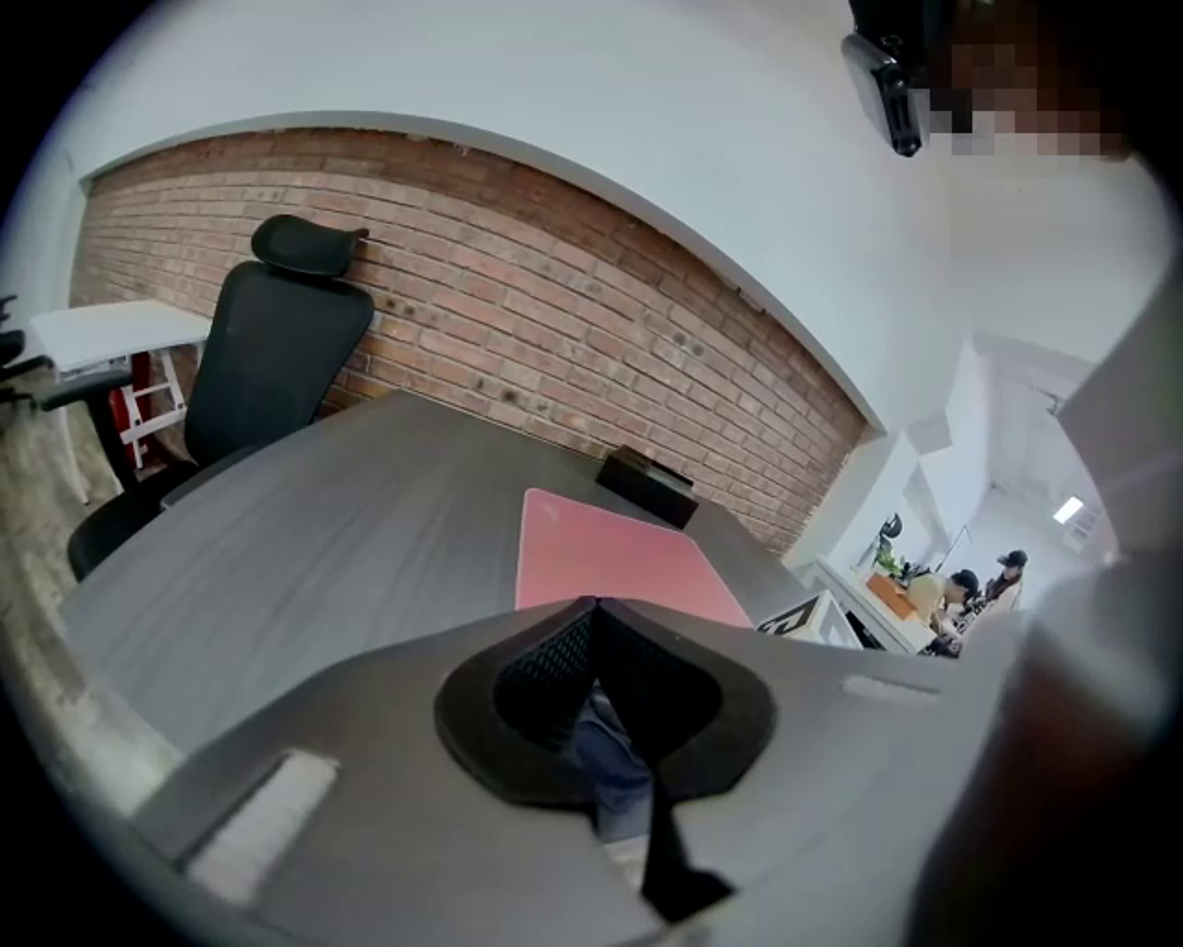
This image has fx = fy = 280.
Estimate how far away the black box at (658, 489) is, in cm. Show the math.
True size ≈ 24.5 cm
Edge pixels: (605, 459), (693, 509)
Size in pixels = √((693 - 605)² + (509 - 459)²) = 101 px
Depth = focal length × true size / size in pixels = 280 × 24.5 / 101 = 67.9 cm
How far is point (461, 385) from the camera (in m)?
0.703
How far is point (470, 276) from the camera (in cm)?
59.8
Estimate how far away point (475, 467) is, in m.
0.497
